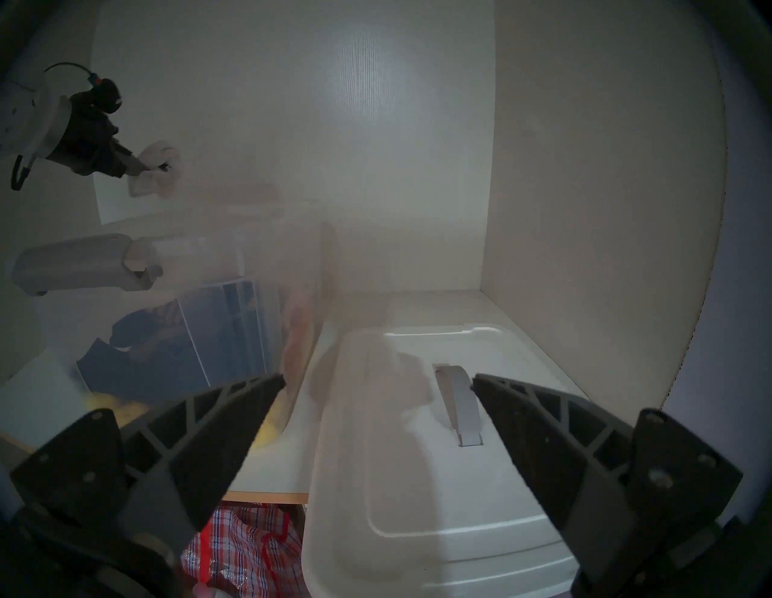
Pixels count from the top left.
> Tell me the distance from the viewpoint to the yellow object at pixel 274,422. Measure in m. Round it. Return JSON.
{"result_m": 0.30}
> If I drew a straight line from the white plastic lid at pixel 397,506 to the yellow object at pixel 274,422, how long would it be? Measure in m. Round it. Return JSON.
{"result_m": 0.15}
